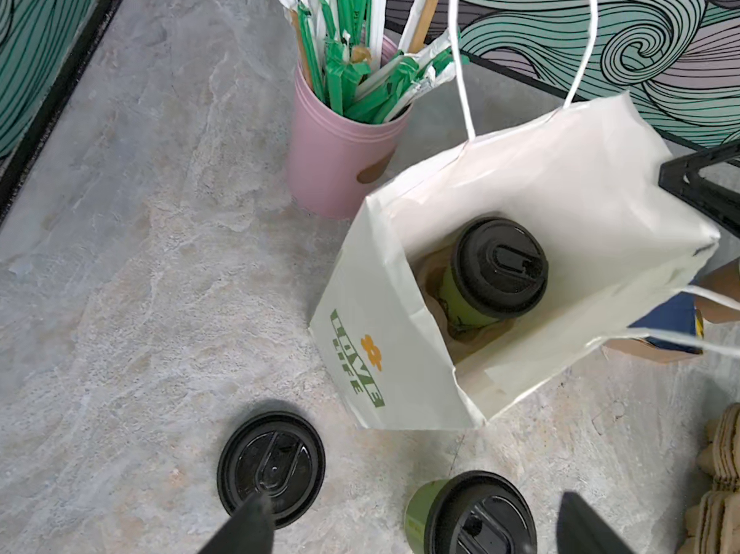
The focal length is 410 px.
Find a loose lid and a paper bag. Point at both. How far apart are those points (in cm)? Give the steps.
Loose lid: at (270, 468), depth ≈ 34.9 cm
Paper bag: at (376, 288), depth ≈ 22.2 cm
Difference in the image plane ≈ 17.8 cm
Depth difference = 34.9 - 22.2 = 12.7 cm
Distance = √(difference in the image plane² + depth difference²) = √(17.8² + 12.7²) = 21.9 cm
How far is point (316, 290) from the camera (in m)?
0.44
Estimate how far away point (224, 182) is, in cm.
44.7
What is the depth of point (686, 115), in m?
0.74
